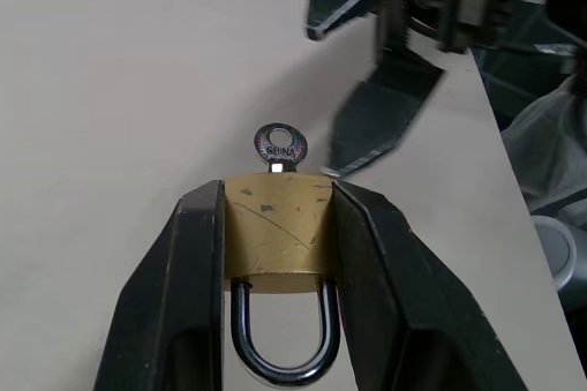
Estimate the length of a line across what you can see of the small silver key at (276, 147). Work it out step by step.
True size ≈ 1.3 cm
Endpoints: (255, 147), (307, 147)
Size in pixels = 307 - 255 = 52 px
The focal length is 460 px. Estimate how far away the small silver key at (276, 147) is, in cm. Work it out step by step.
Distance = focal length * true size / size in pixels = 460 * 1.3 / 52 = 11.5 cm
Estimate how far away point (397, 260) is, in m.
0.068
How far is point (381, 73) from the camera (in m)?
0.162
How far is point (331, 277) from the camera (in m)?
0.092
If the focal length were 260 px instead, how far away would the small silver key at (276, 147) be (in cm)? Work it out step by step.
Distance = focal length * true size / size in pixels = 260 * 1.3 / 52 = 6.5 cm
